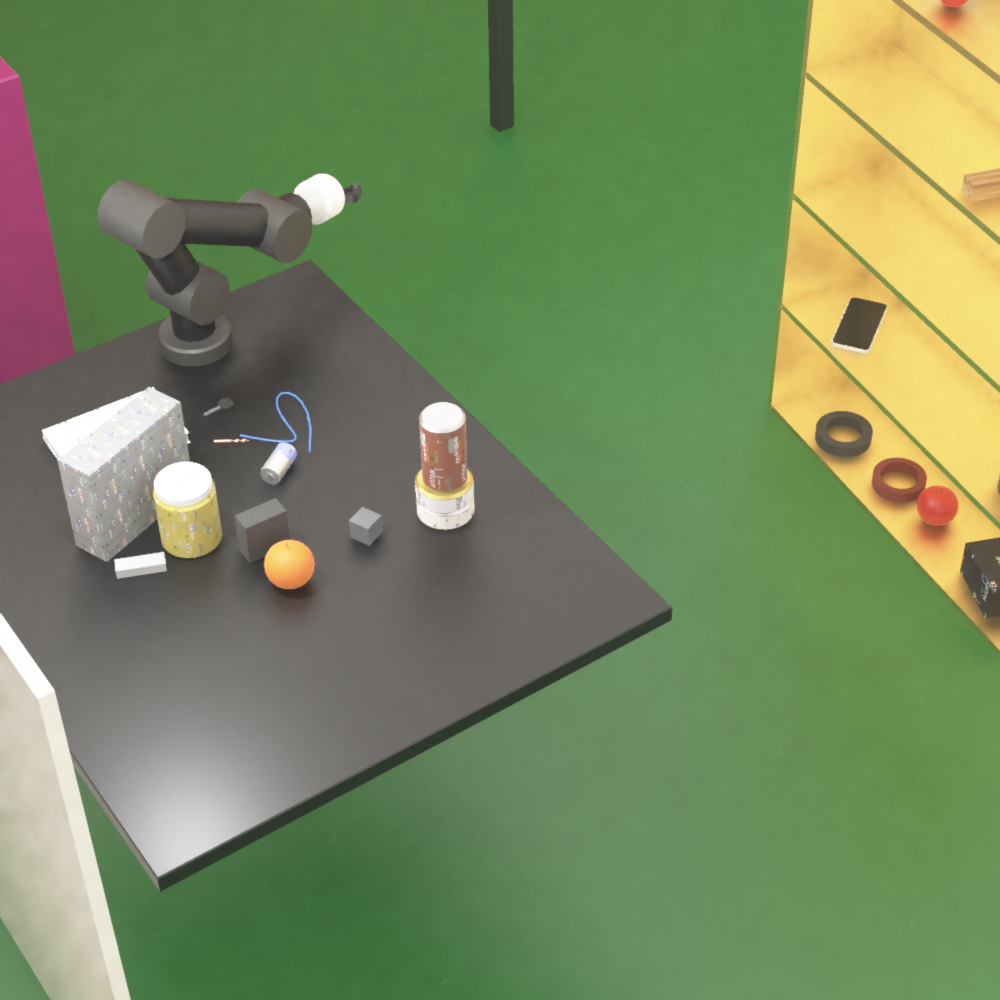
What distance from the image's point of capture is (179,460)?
3012mm

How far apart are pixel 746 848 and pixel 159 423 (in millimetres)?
1215

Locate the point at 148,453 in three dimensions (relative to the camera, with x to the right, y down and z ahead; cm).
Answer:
(-50.8, -6.7, 293.9)

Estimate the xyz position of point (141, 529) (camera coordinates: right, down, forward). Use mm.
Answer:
(-529, 44, 3000)

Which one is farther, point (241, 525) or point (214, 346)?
point (214, 346)

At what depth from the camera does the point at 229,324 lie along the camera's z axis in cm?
330.8

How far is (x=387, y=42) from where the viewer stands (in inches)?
206.57

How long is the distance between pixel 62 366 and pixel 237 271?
1.296m

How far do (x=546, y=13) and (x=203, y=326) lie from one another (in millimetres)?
2386

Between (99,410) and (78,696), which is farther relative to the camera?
(99,410)

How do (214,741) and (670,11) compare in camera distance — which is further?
(670,11)

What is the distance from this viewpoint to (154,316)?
442.9 cm

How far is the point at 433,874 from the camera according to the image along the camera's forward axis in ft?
10.967

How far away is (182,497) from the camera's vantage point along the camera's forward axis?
113.57 inches

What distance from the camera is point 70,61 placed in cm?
519.9

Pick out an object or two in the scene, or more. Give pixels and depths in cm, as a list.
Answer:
- battery (278,463): 306.5 cm
- box (121,472): 290.2 cm

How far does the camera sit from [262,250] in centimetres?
325.0

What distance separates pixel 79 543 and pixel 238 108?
7.541 feet
